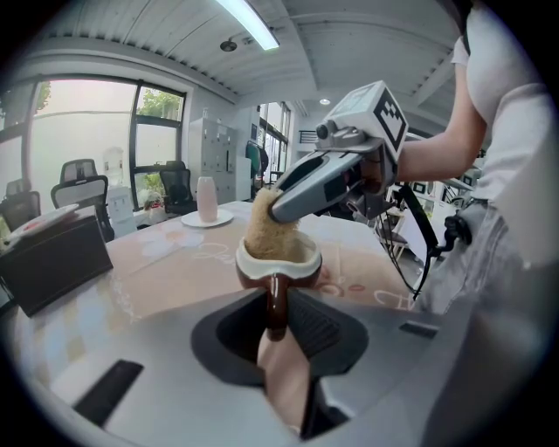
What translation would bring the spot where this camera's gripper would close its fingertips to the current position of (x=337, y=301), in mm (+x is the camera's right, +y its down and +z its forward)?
(30, -4, -39)

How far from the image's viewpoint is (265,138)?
3.864 meters

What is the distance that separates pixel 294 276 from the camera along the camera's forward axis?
11.8 centimetres

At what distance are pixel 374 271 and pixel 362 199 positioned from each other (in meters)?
0.151

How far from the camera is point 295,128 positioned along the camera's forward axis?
15.056ft

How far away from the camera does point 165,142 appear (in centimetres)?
172.6

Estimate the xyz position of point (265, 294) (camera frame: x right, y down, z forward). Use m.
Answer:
(-0.009, 0.059, 0.100)

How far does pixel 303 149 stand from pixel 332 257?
5.630m

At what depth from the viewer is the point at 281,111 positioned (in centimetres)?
417.9

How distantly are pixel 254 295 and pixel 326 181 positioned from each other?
113 millimetres

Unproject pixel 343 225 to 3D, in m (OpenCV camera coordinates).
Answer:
(0.227, 0.009, 0.421)

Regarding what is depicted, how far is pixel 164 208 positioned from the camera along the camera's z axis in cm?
159.6

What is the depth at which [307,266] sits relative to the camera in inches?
4.92

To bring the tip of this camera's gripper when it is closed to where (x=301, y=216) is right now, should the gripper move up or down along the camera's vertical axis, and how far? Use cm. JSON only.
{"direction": "up", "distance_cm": 6.0}

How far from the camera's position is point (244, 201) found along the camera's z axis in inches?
122.15

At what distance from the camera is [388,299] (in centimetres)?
14.2

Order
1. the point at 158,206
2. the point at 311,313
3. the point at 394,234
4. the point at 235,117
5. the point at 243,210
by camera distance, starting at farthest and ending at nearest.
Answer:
the point at 235,117 → the point at 158,206 → the point at 394,234 → the point at 243,210 → the point at 311,313

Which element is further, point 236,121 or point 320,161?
point 236,121

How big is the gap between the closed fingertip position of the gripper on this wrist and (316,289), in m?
0.084

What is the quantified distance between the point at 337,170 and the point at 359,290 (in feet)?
0.562

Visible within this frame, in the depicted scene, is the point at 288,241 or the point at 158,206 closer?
the point at 288,241

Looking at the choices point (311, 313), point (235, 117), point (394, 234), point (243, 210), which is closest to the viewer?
point (311, 313)

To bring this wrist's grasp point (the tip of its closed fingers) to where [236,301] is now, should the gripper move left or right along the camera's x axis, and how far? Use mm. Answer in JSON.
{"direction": "left", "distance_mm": 34}

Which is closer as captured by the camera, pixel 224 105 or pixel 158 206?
pixel 158 206

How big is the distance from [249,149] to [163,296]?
3476mm

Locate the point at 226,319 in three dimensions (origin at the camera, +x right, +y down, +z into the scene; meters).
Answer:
(-0.026, 0.050, 0.057)

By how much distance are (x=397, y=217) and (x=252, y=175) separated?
10.568ft
